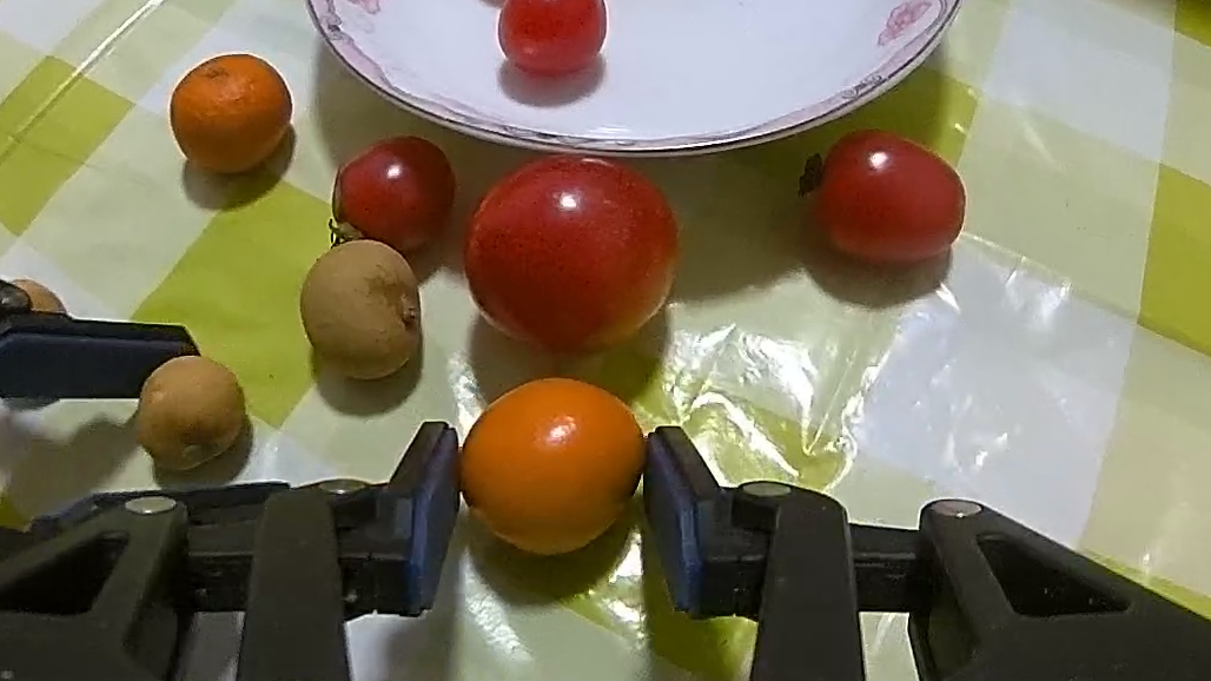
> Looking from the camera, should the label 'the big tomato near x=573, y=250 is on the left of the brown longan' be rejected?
yes
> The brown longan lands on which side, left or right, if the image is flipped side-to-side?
right
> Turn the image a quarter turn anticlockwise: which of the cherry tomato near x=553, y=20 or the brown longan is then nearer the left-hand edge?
the cherry tomato
